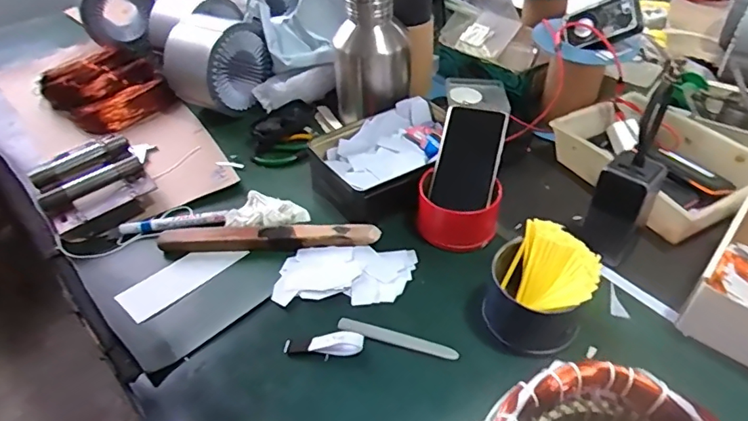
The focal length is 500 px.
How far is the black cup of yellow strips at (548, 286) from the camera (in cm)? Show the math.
Opposite edges: (563, 226), (508, 347)
Actual size: about 13.9 cm
Size in the image = sqrt((563 - 508)^2 + (347 - 226)^2) = 133 px
Depth = focal length * actual size / size in the image = 500 * 13.9 / 133 = 52.3 cm
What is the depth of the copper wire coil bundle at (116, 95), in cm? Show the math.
Opposite edges: (53, 109), (151, 63)
Actual size: about 20.2 cm
Size in the image = sqrt((151 - 53)^2 + (109 - 63)^2) = 108 px
Depth = focal length * actual size / size in the image = 500 * 20.2 / 108 = 93.5 cm
